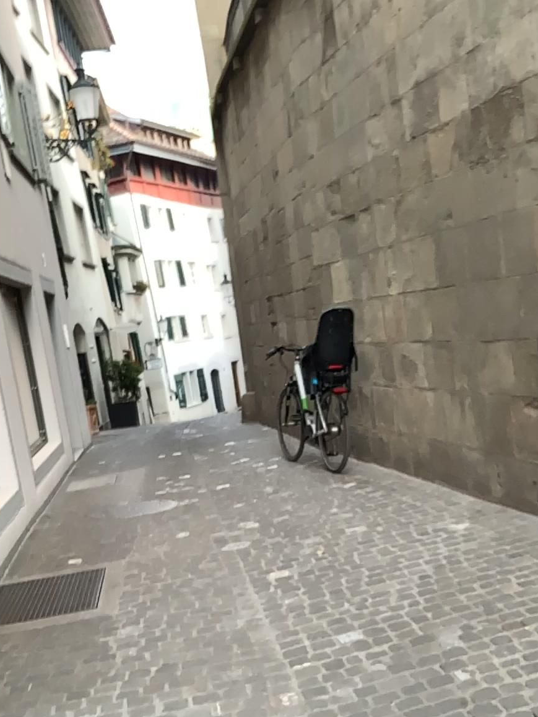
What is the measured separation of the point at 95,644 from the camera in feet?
15.1

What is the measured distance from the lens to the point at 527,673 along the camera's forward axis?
3.44 meters

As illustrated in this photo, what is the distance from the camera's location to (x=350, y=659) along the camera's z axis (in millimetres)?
3923

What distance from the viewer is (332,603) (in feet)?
15.4

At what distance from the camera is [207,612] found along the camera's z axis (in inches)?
192

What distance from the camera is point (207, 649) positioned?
4.32 m
